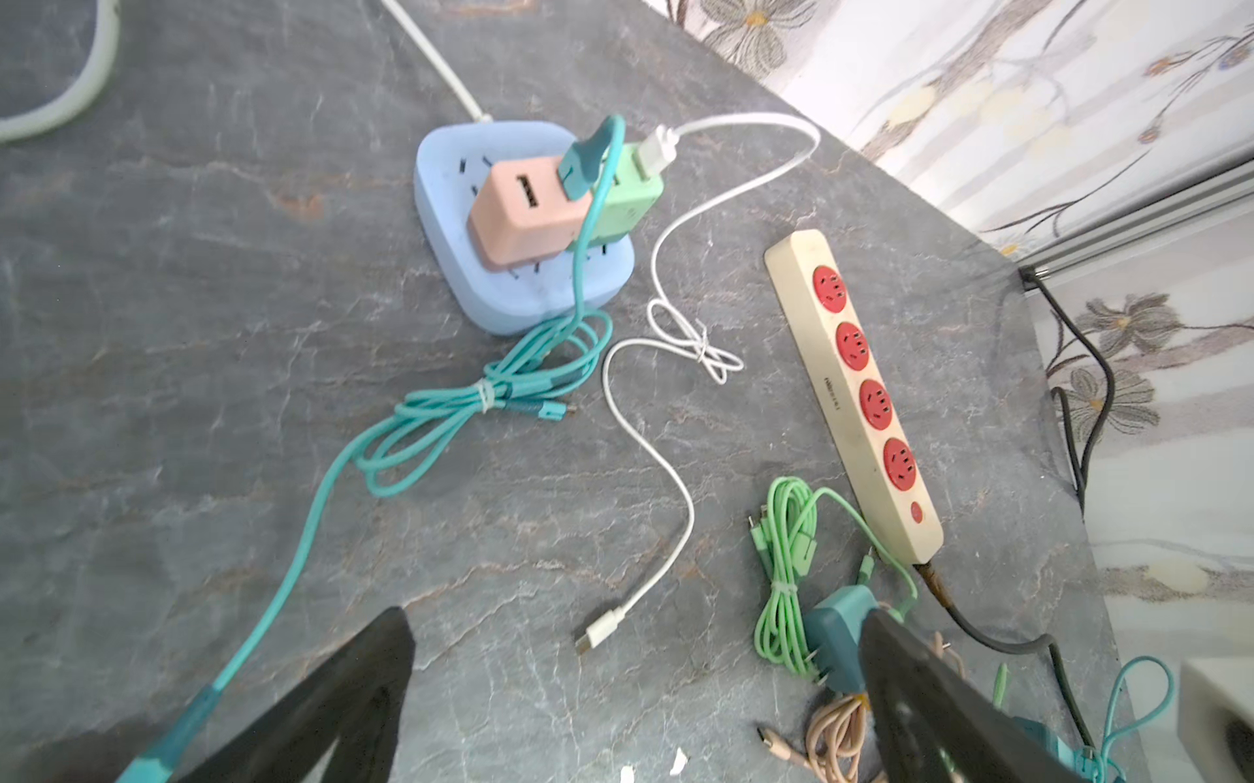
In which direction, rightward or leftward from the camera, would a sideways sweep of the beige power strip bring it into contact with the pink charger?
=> leftward
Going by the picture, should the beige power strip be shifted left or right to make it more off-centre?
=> right
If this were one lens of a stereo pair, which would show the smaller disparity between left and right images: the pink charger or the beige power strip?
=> the beige power strip
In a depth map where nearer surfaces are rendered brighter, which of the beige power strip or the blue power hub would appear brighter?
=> the blue power hub
